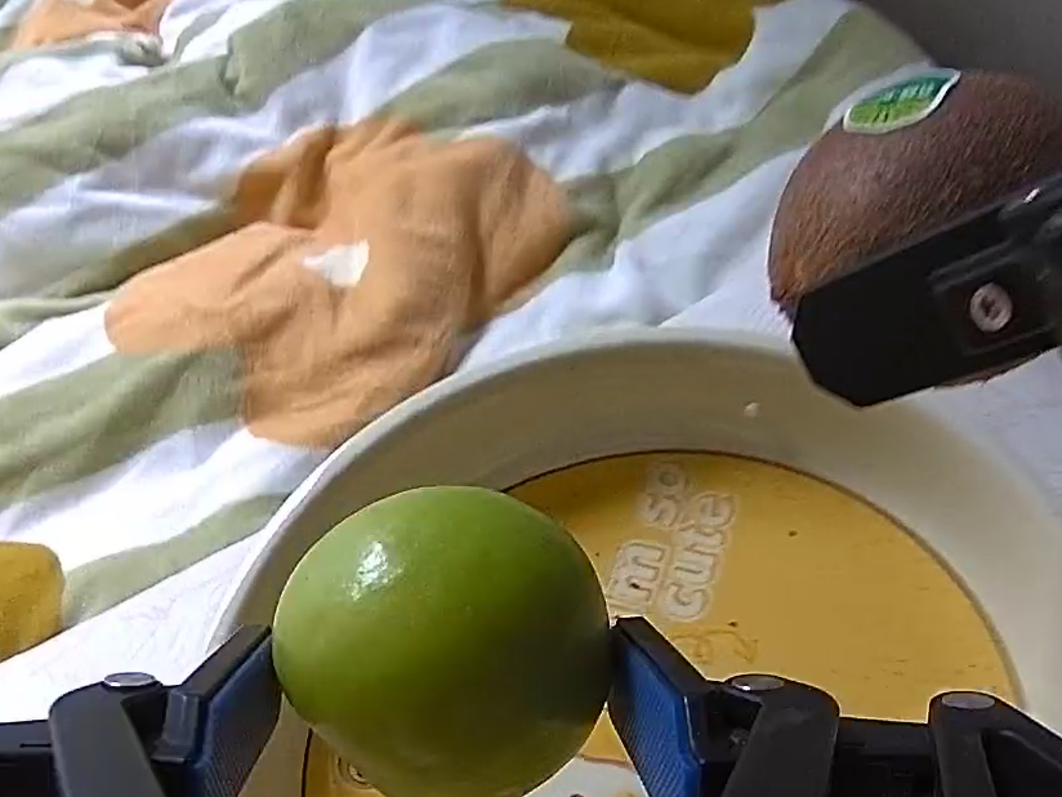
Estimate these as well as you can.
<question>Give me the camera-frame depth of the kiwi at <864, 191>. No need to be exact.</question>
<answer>Approx. 12 centimetres</answer>
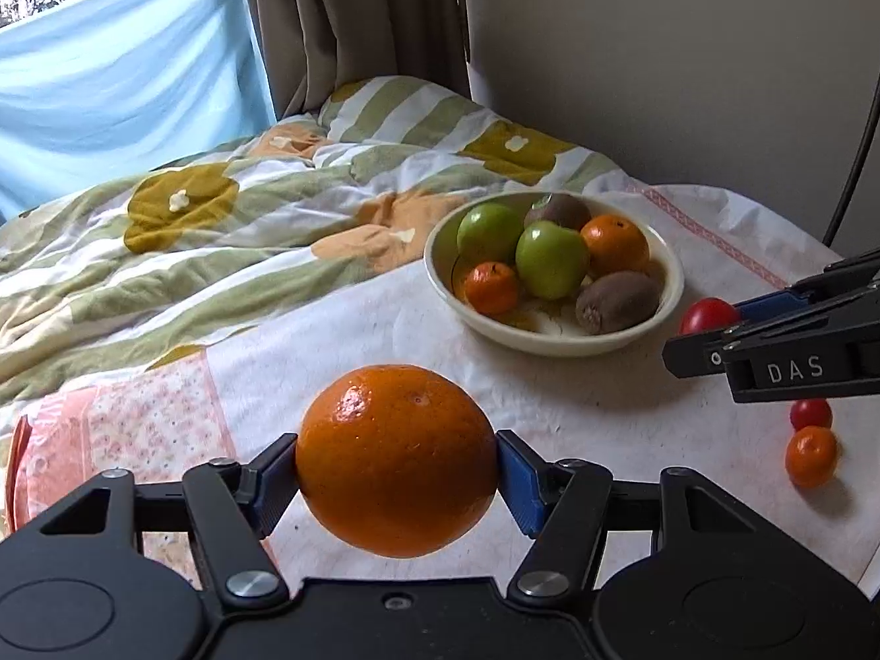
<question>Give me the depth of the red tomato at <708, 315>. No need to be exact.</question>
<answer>Approx. 19 centimetres</answer>
